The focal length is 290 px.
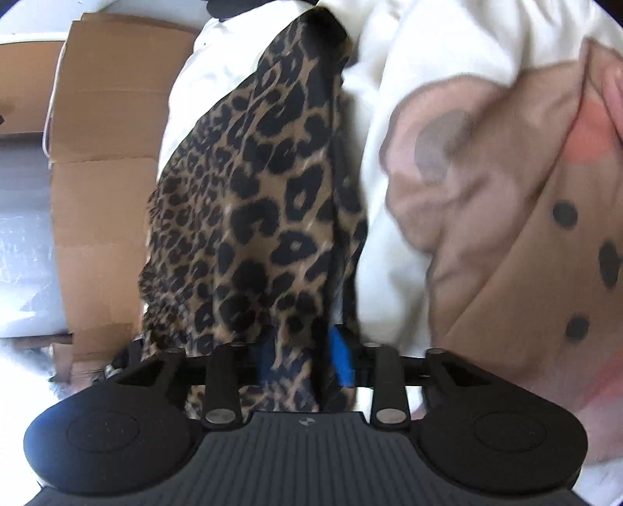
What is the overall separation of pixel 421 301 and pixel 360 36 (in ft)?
0.475

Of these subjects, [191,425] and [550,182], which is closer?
[191,425]

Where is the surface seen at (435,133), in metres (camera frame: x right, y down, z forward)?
(0.049, -0.050, 0.096)

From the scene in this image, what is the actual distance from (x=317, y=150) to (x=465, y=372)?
4.42 inches

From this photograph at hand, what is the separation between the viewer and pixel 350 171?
5.24 inches

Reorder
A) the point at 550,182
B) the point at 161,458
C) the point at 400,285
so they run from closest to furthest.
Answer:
the point at 161,458 < the point at 550,182 < the point at 400,285

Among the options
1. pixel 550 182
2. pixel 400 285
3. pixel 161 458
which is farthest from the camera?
pixel 400 285

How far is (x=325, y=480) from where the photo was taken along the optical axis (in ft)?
0.129

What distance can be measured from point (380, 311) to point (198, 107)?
1.008 feet

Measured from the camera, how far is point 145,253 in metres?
0.588

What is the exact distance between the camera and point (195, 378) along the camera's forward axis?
8.2 cm

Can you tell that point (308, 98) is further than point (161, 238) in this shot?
No

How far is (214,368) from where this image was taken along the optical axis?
7.7 cm

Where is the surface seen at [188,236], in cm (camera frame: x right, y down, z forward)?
(-12.9, -2.9, 29.2)

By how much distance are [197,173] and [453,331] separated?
276 mm

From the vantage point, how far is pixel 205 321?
25.3cm

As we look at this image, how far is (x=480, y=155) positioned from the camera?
8.8 cm

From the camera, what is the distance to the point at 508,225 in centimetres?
9.1

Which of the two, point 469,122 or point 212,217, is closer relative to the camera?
point 469,122

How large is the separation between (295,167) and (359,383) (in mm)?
104

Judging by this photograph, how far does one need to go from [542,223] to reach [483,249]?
0.092 feet

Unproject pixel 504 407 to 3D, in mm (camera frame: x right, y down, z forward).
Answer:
(47, 35, 51)

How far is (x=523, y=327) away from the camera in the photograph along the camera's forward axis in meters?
0.088
